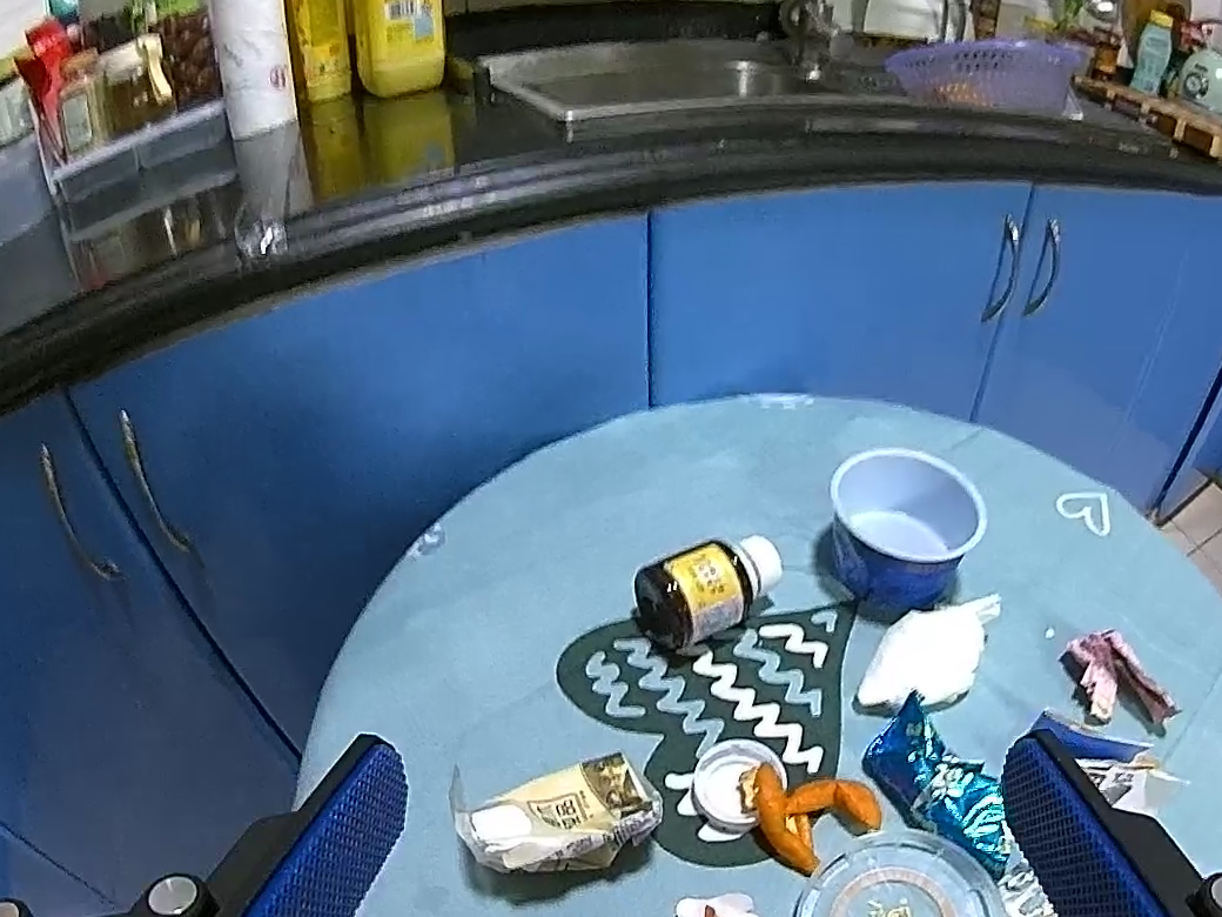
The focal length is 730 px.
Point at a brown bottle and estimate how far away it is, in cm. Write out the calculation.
Location: (700, 591)
Opposite edges: (688, 547), (729, 629)
Span in pixels = sqrt((729 - 688)**2 + (629 - 547)**2) = 92 px
Real span ~ 4.5 cm
Distance from the camera = focal length * real span / span in pixels = 730 * 4.5 / 92 = 35.7 cm
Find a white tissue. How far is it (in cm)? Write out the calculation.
Location: (924, 658)
Opposite edges: (919, 611), (939, 706)
Span in pixels = sqrt((939 - 919)**2 + (706 - 611)**2) = 97 px
Real span ~ 4.8 cm
Distance from the camera = focal length * real span / span in pixels = 730 * 4.8 / 97 = 36.1 cm
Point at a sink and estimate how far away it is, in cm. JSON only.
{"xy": [683, 74], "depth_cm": 75.4}
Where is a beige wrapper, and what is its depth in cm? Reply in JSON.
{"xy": [559, 809], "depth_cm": 28.1}
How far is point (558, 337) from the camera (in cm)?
44.3
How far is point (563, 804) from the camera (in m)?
0.284
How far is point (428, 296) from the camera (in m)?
0.379
